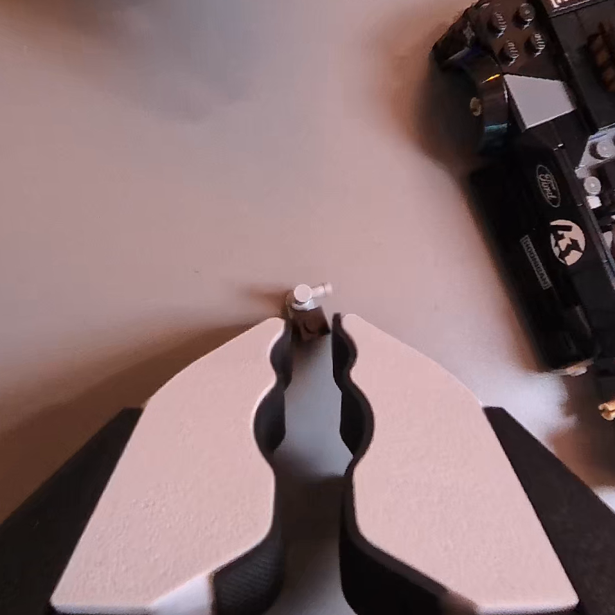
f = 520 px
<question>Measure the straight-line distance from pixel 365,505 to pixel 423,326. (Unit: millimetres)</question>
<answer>89mm</answer>
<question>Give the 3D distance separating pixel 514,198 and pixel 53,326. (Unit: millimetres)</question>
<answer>136mm</answer>
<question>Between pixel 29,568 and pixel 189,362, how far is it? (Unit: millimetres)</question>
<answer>82mm</answer>
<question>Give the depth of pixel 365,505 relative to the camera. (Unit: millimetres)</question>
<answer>74mm</answer>
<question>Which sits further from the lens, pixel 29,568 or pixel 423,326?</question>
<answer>Pixel 423,326</answer>
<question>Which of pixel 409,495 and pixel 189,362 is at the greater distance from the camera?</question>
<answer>Pixel 189,362</answer>
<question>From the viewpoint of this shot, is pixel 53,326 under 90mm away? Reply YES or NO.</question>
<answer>NO</answer>
